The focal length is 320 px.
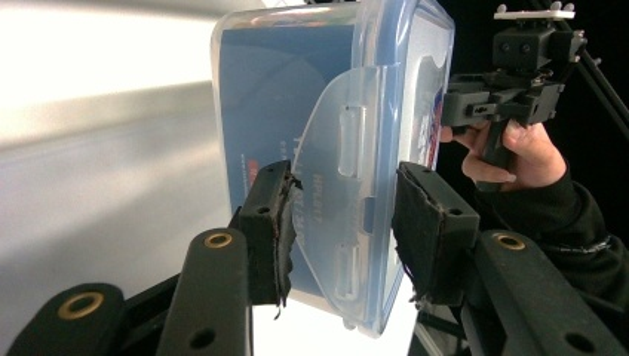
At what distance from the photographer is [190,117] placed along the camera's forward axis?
8.93 inches

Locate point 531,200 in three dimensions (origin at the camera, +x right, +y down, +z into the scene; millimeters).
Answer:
(217, 23, 320)

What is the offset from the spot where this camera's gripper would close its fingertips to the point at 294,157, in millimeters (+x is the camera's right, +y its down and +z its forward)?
(-17, -15, 8)

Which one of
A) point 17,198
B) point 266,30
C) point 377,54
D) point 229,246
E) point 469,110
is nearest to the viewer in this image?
point 229,246

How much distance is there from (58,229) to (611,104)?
3.728 feet

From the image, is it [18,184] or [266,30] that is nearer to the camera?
[266,30]

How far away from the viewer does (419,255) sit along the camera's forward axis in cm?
8.5

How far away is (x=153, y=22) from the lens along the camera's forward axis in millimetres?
232

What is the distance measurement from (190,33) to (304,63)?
0.640 ft

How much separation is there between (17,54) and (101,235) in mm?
95

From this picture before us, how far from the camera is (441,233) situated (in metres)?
0.074

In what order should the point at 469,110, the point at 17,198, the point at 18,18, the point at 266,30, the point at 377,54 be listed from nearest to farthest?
the point at 377,54 < the point at 266,30 < the point at 17,198 < the point at 18,18 < the point at 469,110

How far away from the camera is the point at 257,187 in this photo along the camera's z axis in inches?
3.59

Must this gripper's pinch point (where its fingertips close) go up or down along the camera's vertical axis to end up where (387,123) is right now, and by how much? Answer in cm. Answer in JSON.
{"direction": "up", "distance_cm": 2.4}

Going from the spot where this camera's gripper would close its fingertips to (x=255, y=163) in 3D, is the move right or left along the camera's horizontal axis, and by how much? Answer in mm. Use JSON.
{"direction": "left", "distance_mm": 35}

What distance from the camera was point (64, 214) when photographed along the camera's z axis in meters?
0.144

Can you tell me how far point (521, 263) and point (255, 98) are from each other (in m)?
0.100

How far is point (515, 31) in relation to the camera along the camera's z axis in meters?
0.264

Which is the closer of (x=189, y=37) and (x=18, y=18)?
(x=18, y=18)

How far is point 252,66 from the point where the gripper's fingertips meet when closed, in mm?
59

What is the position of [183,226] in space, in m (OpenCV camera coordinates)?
(-0.075, 0.027, 0.182)

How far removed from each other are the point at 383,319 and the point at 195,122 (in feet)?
0.590

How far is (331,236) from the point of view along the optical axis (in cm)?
11.9

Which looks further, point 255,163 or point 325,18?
point 255,163

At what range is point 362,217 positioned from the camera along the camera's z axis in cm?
10.7

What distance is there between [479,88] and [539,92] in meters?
0.046

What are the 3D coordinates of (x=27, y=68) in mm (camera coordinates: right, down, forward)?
(-136, -52, 152)
